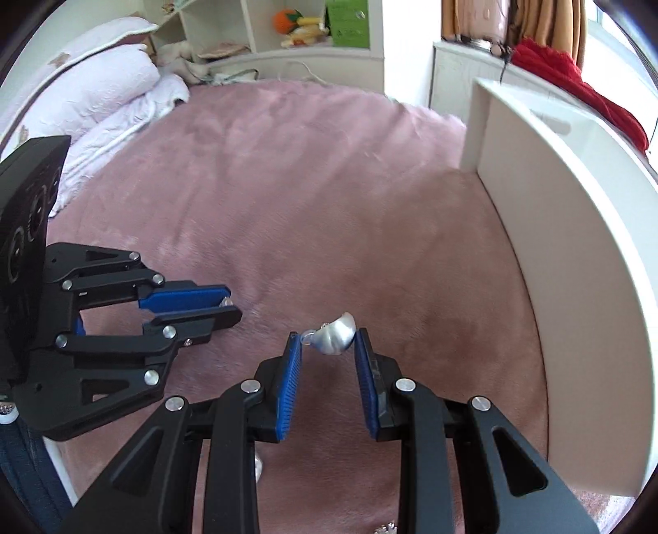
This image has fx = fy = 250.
Measured from the camera, the pink plush bed blanket seen at (329, 185) is 0.216 metres away.
The distance between the lens and the silvery shell-shaped earring seen at (334, 331) is 0.116 metres.
Between the spot at (505, 174) and the spot at (485, 165), the nearer to the camera turns out to be the spot at (505, 174).
The spot at (528, 357) sits 0.119 metres from the camera.
The distance of the silvery shell-shaped earring seen at (334, 331) from the spot at (528, 357) is about 0.129 metres.
The depth of the spot at (483, 355) is 0.127 metres.
The estimated distance from the pink plush bed blanket seen at (329, 185) to the spot at (483, 355) is 0.182 metres.
The spot at (487, 91) appears at a camera distance of 0.128 metres.
